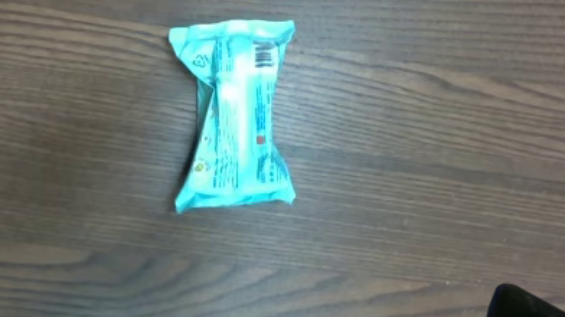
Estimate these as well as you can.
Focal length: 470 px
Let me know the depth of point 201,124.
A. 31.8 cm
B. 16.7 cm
A
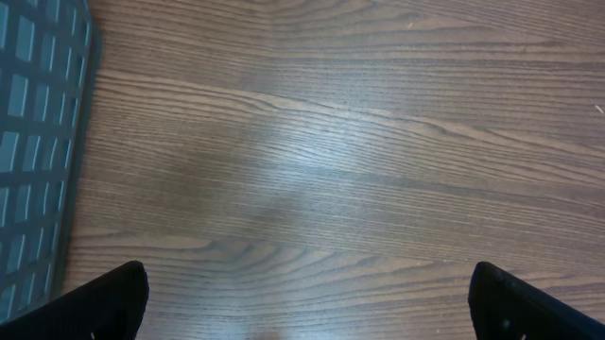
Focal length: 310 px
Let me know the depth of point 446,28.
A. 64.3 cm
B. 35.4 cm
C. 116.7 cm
B
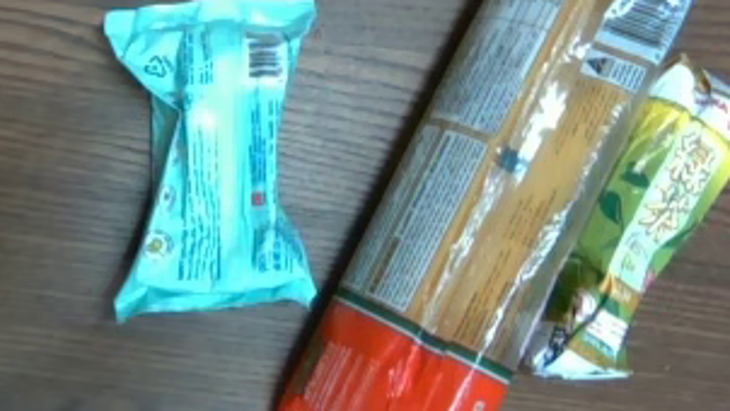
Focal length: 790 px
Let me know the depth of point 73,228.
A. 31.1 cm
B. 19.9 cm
A
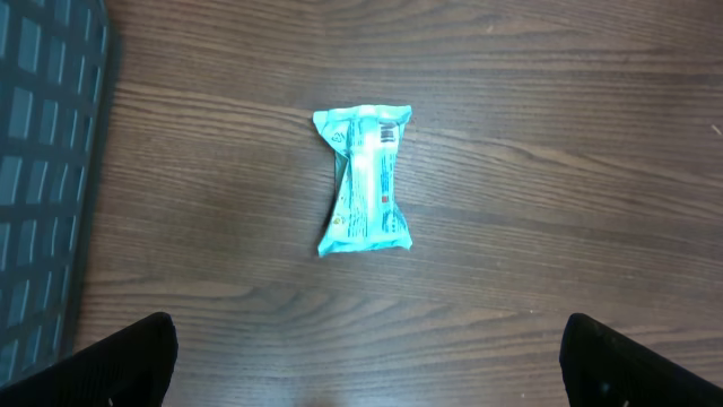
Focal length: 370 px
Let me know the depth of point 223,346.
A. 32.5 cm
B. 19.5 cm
A
